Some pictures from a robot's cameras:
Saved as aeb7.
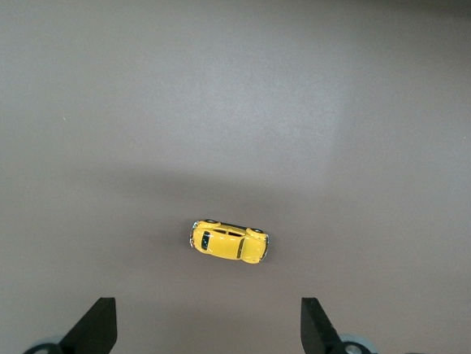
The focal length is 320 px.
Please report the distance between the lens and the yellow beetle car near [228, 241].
Around 42.5 cm.
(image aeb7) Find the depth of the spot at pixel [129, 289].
Around 47.0 cm.
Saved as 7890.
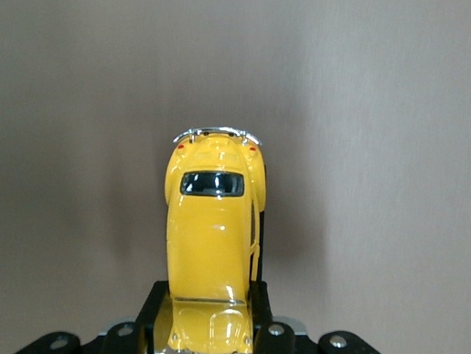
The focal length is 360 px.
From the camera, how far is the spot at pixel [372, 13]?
Around 16.9 cm.
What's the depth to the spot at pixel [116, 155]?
Around 19.0 cm.
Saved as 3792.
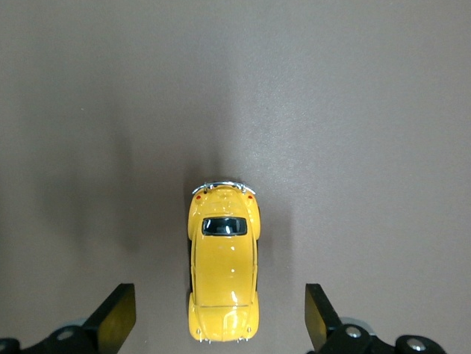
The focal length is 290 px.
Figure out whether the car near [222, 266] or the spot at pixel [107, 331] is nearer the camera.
The spot at pixel [107, 331].
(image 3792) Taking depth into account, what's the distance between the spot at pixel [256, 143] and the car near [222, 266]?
Around 8.1 cm.
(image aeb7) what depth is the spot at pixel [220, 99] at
Around 44.0 cm.
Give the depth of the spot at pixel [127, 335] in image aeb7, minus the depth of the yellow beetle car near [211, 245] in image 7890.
34.0 cm.
